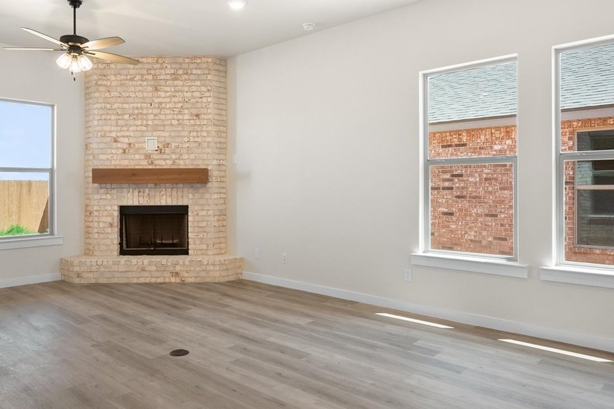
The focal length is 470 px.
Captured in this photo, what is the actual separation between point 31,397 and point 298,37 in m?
4.67

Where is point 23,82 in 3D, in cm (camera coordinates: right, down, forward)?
(-370, -160, 582)

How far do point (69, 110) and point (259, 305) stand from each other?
389 cm

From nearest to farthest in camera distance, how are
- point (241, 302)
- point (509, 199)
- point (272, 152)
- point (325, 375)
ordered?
point (325, 375) < point (509, 199) < point (241, 302) < point (272, 152)

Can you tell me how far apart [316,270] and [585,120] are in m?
3.09

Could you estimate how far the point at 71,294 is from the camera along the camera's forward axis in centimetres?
537

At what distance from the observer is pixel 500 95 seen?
437 centimetres

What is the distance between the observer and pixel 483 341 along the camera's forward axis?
397 centimetres

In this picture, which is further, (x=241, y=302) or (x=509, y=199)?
(x=241, y=302)

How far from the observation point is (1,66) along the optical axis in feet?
18.4

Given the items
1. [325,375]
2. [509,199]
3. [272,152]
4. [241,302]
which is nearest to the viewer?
[325,375]

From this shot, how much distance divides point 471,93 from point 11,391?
436 cm

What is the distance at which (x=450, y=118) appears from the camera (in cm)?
467

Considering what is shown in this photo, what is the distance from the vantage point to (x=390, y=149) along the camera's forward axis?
16.3 feet

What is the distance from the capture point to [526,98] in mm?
4117

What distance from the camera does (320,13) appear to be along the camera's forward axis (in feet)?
16.1

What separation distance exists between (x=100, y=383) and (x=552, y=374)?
296 cm

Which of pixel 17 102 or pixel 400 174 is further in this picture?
pixel 17 102

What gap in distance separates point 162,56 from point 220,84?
877 millimetres

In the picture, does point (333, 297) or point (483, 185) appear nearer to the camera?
point (483, 185)

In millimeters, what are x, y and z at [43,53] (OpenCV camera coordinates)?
(-3505, -2009, 5936)

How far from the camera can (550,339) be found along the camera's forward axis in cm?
400

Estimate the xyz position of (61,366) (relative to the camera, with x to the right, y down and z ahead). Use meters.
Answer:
(-1.73, 1.13, 3.19)
